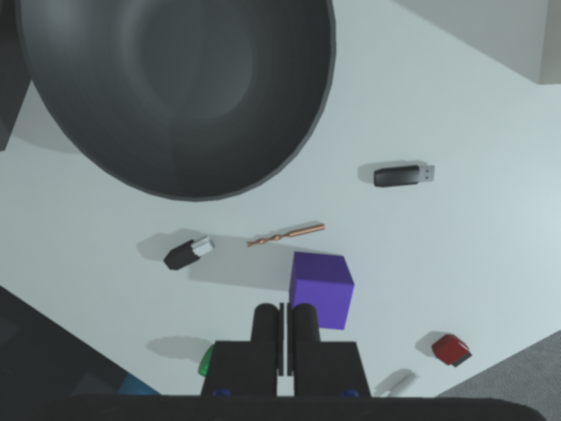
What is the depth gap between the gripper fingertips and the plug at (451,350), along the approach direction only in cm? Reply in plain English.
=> Approx. 10.0 cm.
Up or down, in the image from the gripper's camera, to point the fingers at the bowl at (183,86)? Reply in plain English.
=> Up.
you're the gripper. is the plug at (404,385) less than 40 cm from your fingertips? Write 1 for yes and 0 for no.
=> 1
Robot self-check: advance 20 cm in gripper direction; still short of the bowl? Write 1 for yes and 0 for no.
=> 0
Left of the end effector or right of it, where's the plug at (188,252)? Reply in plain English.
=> Left!
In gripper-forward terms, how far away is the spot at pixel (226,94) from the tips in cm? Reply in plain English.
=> I'd say 10.9 cm.
